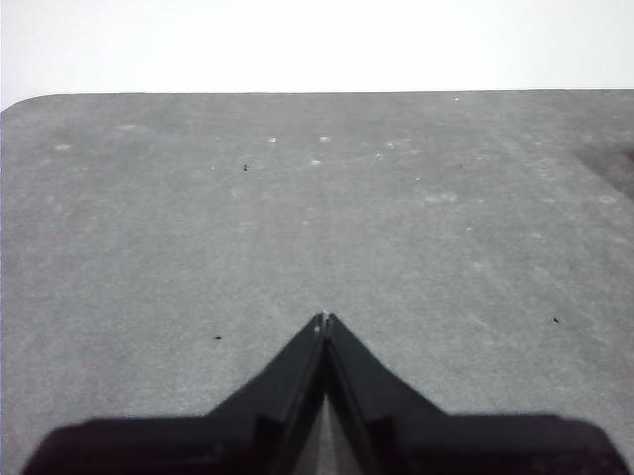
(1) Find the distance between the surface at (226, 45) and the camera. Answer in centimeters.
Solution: 65.2 centimeters
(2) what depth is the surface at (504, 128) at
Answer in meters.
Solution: 0.581 meters
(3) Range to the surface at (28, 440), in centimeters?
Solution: 22.2 centimeters
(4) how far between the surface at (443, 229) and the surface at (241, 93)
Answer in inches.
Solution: 17.3 inches
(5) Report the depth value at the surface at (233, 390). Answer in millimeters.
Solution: 248 millimeters
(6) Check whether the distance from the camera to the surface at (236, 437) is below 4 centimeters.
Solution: no
